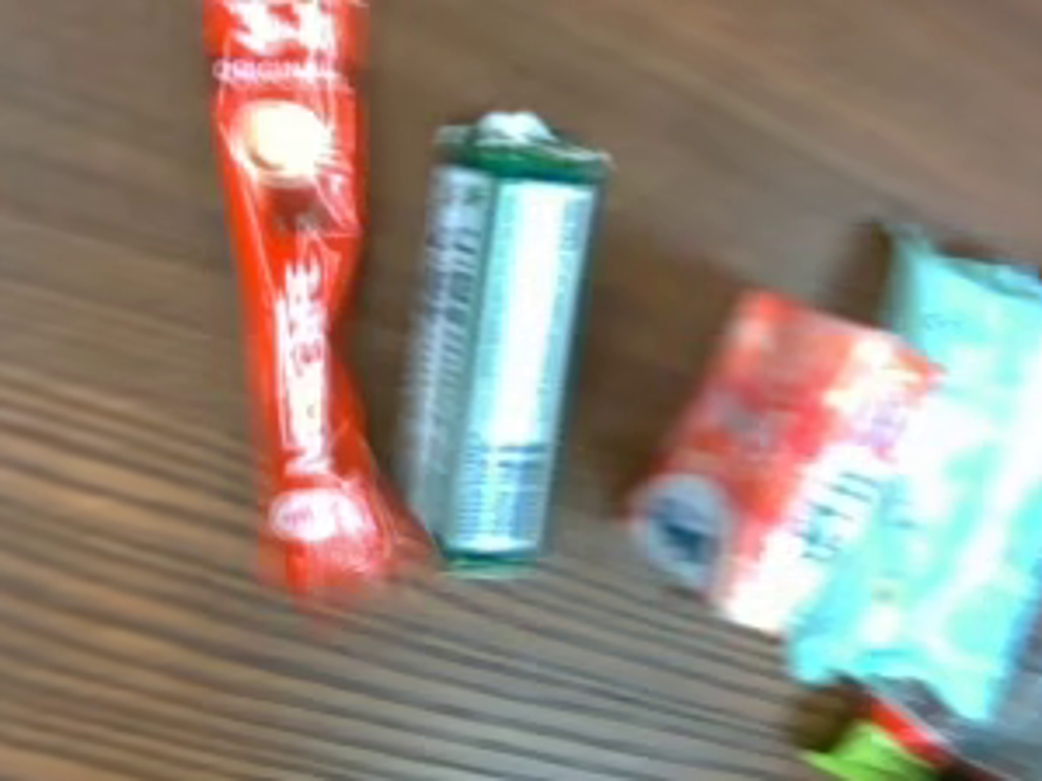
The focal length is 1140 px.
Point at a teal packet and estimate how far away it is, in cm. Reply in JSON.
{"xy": [918, 618], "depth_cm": 30.4}
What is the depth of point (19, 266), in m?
0.238
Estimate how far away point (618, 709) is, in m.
0.325
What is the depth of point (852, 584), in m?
0.300
